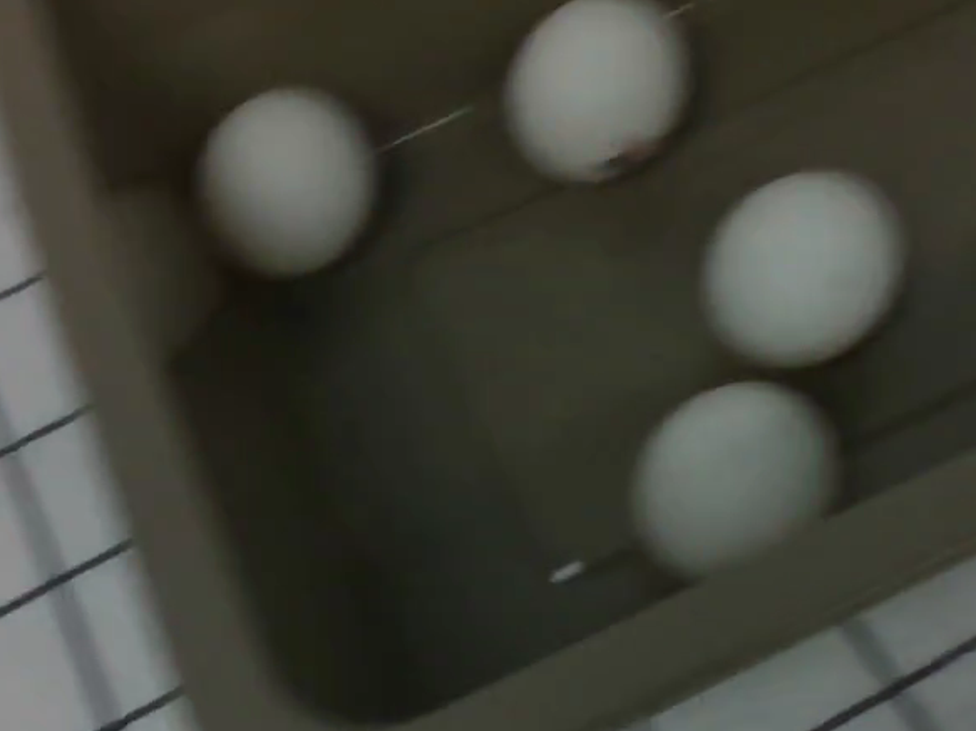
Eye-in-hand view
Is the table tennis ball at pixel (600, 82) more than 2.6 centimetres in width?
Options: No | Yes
Yes
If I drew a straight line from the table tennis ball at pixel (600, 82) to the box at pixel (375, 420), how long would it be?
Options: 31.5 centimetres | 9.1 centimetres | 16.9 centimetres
9.1 centimetres
